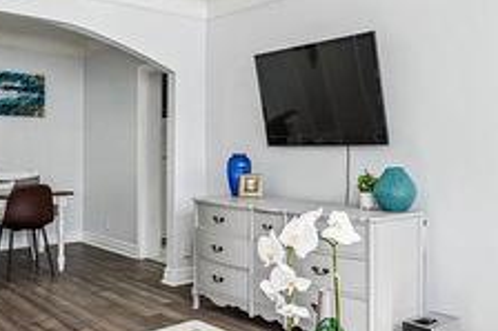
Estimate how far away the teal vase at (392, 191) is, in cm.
316.2
